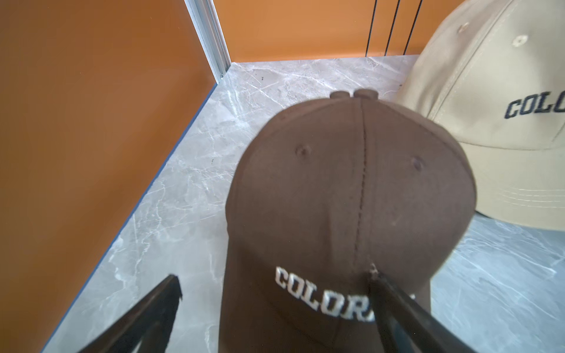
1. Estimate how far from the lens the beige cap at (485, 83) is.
7.4 inches.
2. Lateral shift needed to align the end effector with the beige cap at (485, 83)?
7.9 inches right, roughly.
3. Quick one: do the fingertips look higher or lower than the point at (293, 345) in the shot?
The fingertips are higher in the shot.
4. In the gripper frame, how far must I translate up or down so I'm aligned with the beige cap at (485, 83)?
Target offset 2.9 inches up.
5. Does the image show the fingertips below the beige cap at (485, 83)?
Yes.
